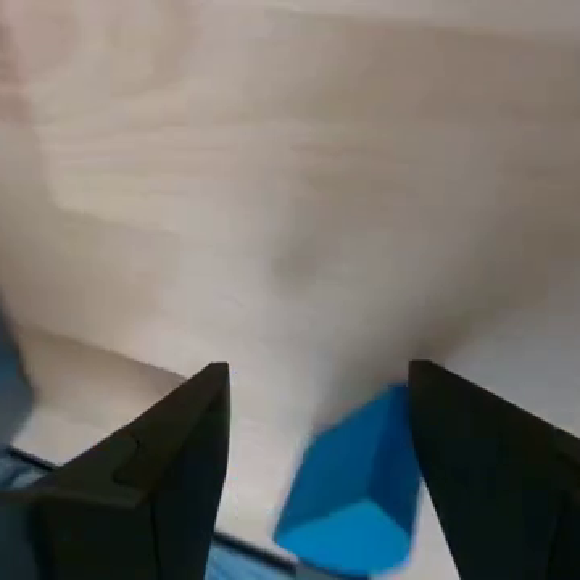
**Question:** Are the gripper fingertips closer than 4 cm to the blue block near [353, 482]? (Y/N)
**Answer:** Y

